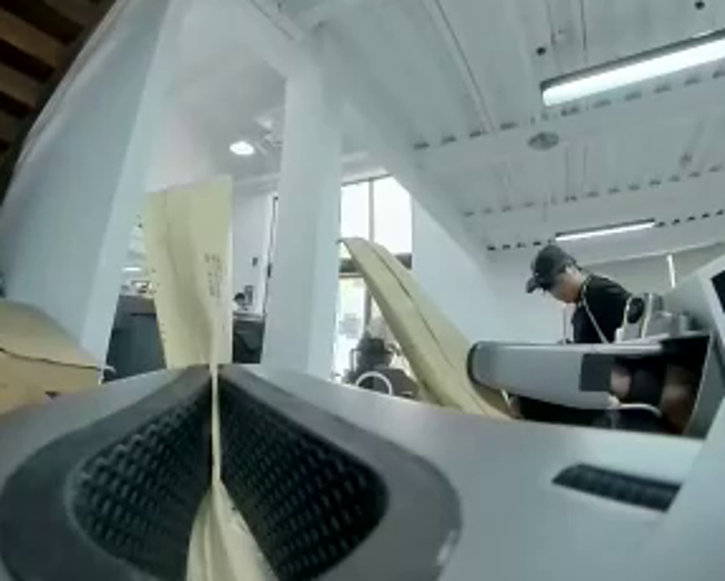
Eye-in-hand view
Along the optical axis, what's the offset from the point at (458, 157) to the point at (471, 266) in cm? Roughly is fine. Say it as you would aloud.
Three hundred eighteen centimetres.
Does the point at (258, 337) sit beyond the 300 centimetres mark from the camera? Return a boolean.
False
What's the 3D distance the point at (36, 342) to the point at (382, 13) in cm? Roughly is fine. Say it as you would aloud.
Two hundred eleven centimetres.
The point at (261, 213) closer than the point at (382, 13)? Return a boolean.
False
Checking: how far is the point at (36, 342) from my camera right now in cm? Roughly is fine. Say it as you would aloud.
Sixty-eight centimetres.
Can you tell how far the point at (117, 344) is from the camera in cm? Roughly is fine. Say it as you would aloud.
One hundred eighteen centimetres.
